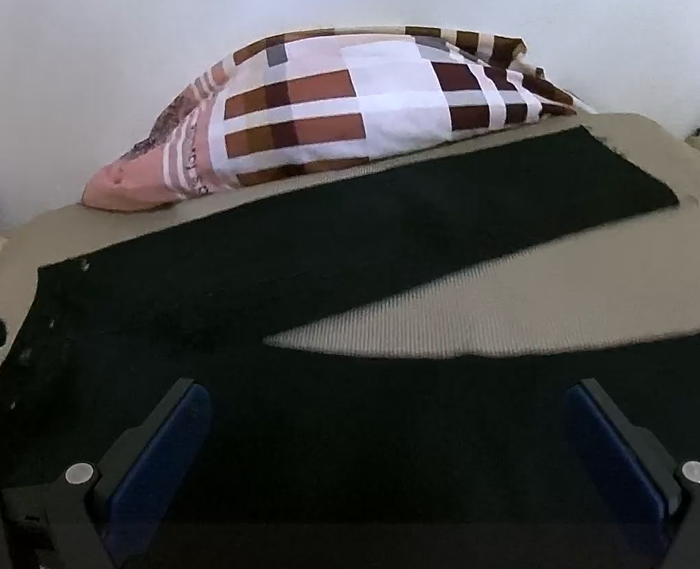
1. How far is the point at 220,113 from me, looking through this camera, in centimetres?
I'd estimate 50.0 cm.
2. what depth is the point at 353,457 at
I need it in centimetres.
Estimated at 23.4 cm.
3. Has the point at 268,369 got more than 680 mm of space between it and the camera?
nope
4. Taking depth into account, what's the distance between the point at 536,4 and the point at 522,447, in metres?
My estimate is 0.619 m.
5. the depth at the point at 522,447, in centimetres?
Close to 21.8 cm.
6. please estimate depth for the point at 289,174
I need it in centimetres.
50.3 cm or so.
